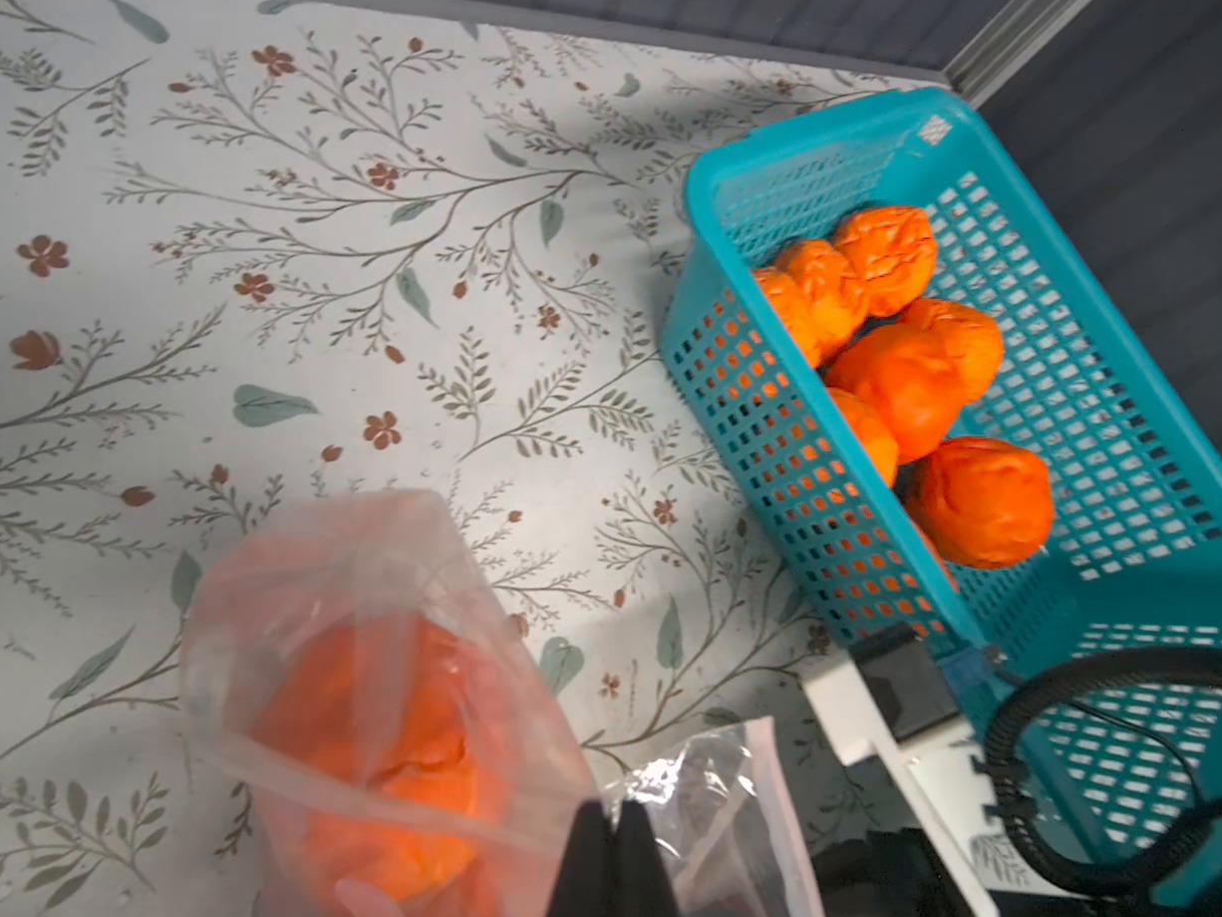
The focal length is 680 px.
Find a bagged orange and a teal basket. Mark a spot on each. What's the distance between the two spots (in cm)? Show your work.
Bagged orange: pixel (958, 325), depth ≈ 40.3 cm
Teal basket: pixel (1159, 564), depth ≈ 41.8 cm
Gap across the image ≈ 18.9 cm
Depth gap = 41.8 − 40.3 = 1.5 cm
Total distance = √(gap across the image² + depth gap²) = √(18.9² + 1.5²) = 19.0 cm
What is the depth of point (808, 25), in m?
0.581
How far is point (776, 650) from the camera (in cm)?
34.7
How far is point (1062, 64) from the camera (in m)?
0.640
